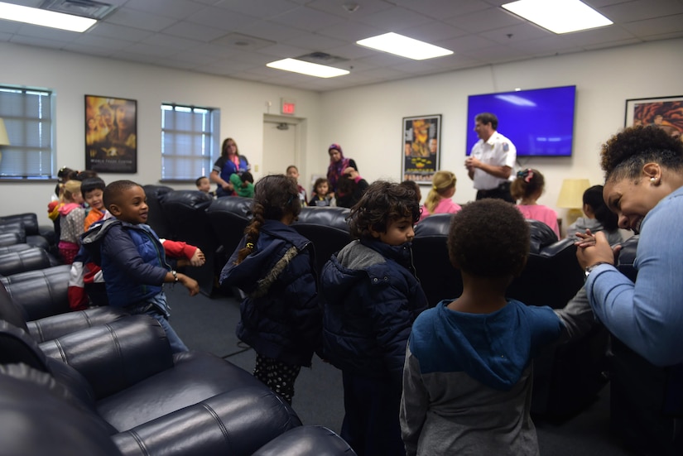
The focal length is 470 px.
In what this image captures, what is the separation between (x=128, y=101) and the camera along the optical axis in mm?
6918

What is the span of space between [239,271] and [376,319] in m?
0.59

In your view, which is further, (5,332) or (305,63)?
(305,63)

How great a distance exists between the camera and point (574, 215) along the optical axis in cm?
584

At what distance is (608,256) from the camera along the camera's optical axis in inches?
39.4

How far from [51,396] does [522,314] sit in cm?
87

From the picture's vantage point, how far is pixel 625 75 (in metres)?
5.42

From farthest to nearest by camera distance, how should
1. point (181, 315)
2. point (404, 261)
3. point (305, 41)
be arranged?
point (305, 41) > point (181, 315) > point (404, 261)

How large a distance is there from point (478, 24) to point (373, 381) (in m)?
4.48

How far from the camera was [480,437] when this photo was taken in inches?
39.5

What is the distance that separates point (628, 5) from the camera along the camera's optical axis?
4215 mm

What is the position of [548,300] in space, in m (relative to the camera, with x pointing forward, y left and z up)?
(2.00, -0.88, -0.31)

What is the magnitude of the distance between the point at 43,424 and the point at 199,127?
795 centimetres

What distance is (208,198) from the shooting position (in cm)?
413

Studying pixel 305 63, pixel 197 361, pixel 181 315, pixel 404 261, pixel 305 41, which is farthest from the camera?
pixel 305 63

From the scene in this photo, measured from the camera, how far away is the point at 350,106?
8.64 metres

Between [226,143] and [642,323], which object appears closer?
[642,323]

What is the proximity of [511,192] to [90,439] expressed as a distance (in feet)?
12.3

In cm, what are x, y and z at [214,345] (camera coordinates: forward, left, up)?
(321, 87, -80)

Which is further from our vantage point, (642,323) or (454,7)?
(454,7)

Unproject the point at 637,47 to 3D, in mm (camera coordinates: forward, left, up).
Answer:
(5309, -3340, 2034)

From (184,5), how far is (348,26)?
1673 millimetres

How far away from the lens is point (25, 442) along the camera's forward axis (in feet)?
1.40
